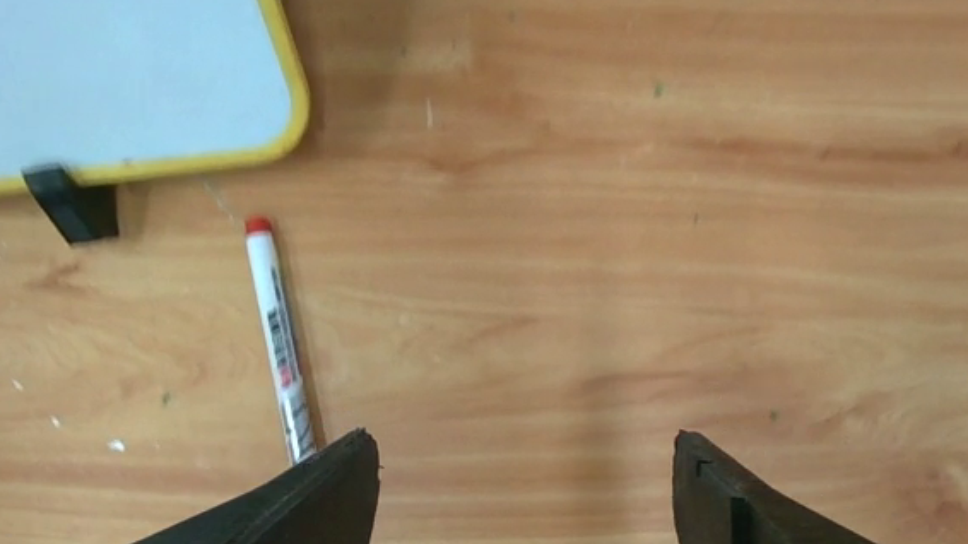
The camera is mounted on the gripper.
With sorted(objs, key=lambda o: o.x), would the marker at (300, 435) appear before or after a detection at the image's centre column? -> Before
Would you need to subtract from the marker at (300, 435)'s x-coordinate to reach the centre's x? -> No
